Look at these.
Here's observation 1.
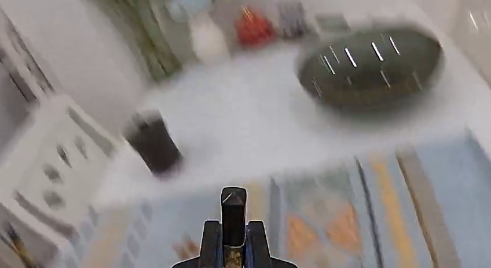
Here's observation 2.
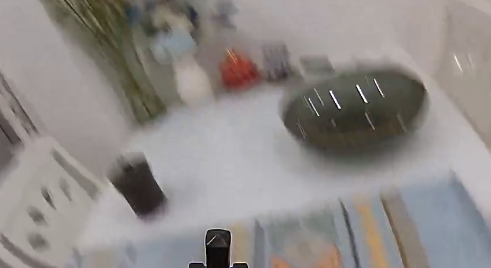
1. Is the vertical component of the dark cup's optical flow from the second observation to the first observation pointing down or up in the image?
up
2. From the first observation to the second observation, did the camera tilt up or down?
up
